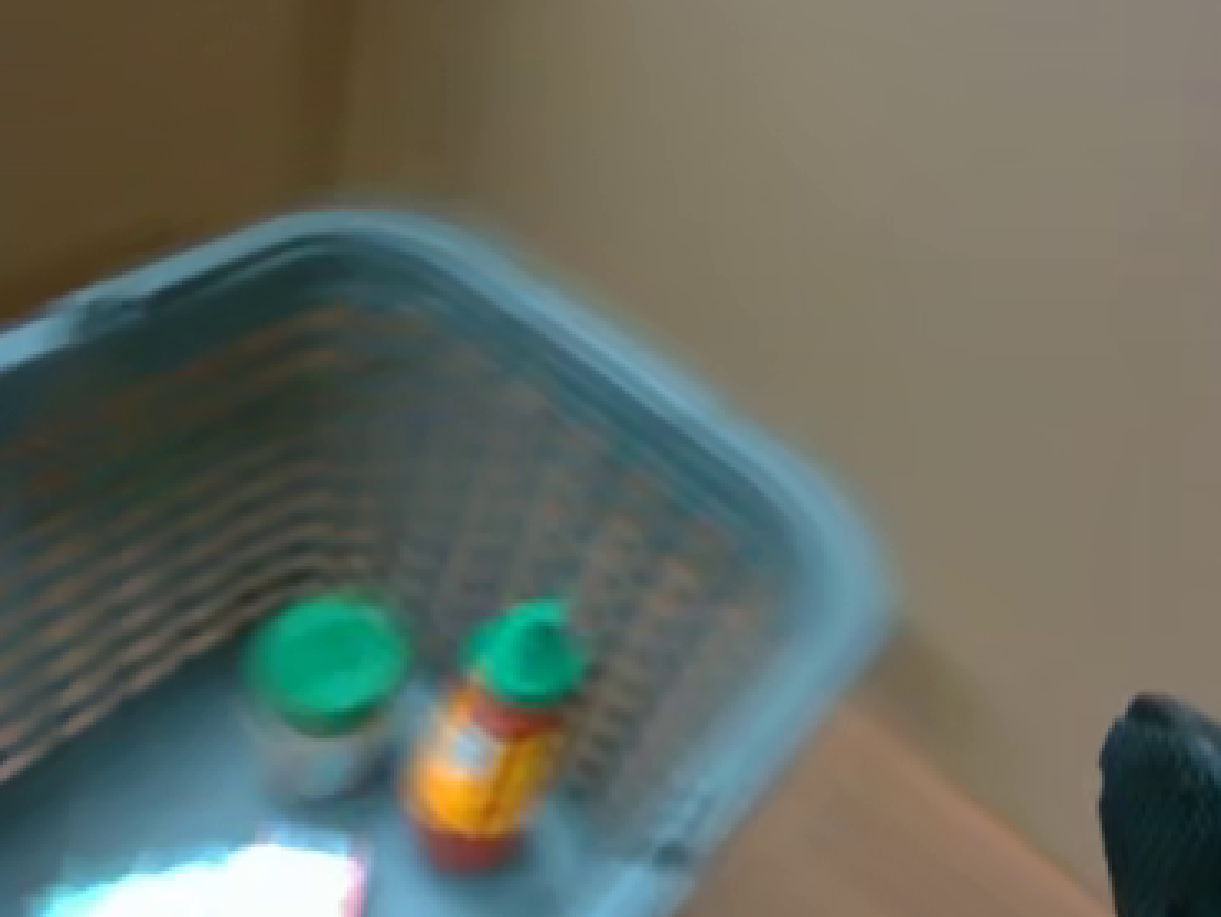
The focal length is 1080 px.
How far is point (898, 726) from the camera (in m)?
0.687
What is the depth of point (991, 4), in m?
0.488
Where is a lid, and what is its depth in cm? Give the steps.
Location: (329, 647)
Opposite edges: (274, 715), (382, 607)
Size in pixels = √((382 − 274)² + (715 − 607)²) = 153 px
Physical size ≈ 7.0 cm
Distance from the camera = focal length × physical size / size in pixels = 1080 × 7.0 / 153 = 49.4 cm
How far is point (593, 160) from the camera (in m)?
0.671
